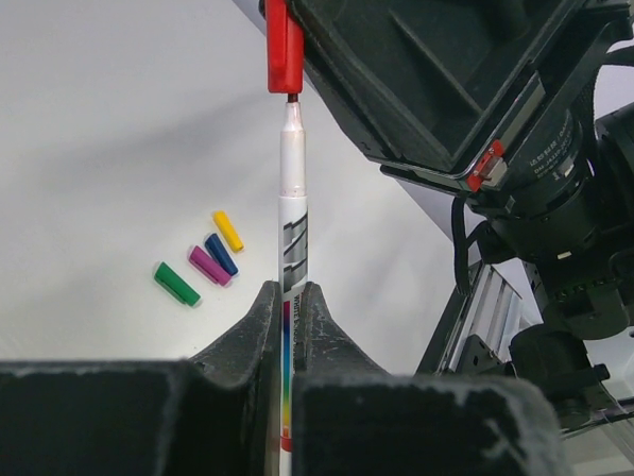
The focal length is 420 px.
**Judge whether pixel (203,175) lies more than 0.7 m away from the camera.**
nope

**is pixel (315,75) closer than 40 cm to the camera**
yep

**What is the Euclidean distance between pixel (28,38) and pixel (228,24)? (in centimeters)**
About 30.7 cm apart.

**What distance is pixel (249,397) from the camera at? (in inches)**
The depth is 1.6 in.

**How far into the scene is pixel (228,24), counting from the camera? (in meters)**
0.624 m from the camera.

